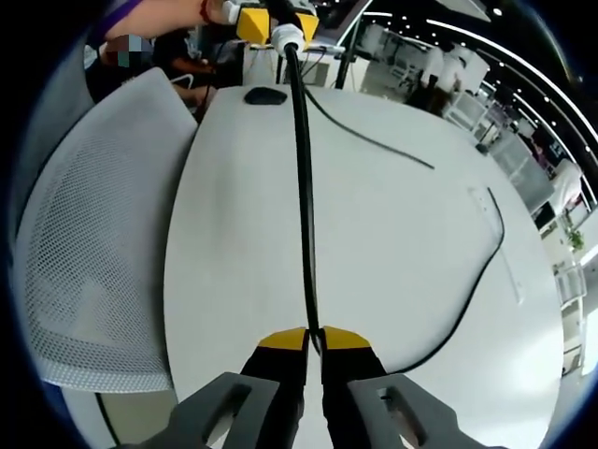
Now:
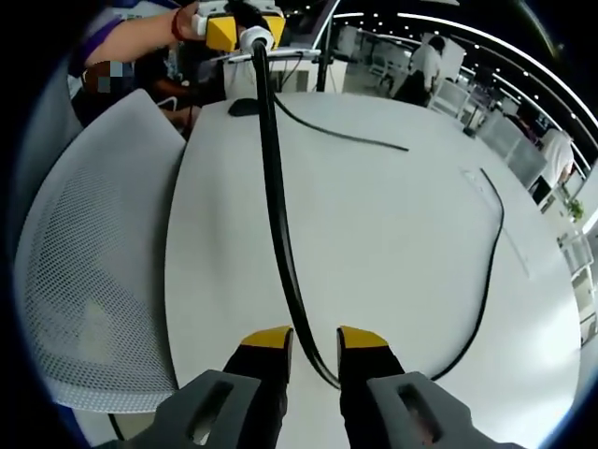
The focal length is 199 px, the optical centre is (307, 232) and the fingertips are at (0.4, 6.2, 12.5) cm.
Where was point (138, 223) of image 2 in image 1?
[143, 204]
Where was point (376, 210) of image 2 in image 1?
[380, 218]
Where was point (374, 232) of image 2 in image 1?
[375, 240]
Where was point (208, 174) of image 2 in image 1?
[219, 160]
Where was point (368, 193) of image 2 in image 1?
[375, 200]
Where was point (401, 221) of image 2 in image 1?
[403, 232]
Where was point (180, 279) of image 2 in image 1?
[180, 265]
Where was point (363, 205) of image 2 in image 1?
[368, 211]
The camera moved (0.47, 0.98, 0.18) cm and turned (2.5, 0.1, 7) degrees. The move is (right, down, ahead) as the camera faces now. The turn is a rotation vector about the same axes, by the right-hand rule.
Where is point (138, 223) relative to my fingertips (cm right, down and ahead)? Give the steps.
In image 1: (143, 204)
Lens distortion: large, but it mostly cancels out here
With the camera's turn undone = (143, 204) rotated by (-2.5, -0.1, -7) degrees = (141, 233)
Disparity in y = 233 - 223 = 10 px
Pixels from centre = 233 - 232 = 1 px
Depth = (focal length * move down - pixels from centre * move ahead) / disparity = (199 * 0.98 - 1 * 0.18) / 10 = (195.02 - 0.18) / 10 = 194.84 / 10 = 19.5 cm
Right of the camera: about -22.5 cm
Down from the camera: about -1.3 cm
From the fingertips = (right, down, depth) - fingertips = (-22.5, -1.3, 19.5) - (0.4, 6.2, 12.5) = (-22.9, -7.5, 7.0) cm
Between the fingers? no
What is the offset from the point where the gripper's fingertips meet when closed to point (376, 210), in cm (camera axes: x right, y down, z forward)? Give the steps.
In image 1: (380, 218)
Lens distortion: small
With the camera's turn undone = (380, 218) rotated by (-2.5, -0.1, -7) degrees = (378, 218)
Disparity in y = 218 - 210 = 8 px, too small to triangulate
Depth: about 24.5 cm
Right of the camera: about 8.9 cm
Down from the camera: about -2.9 cm
From the fingertips = (right, down, depth) - fingertips = (8.9, -2.9, 24.5) - (0.4, 6.2, 12.5) = (8.5, -9.1, 12.0) cm
Between the fingers? no
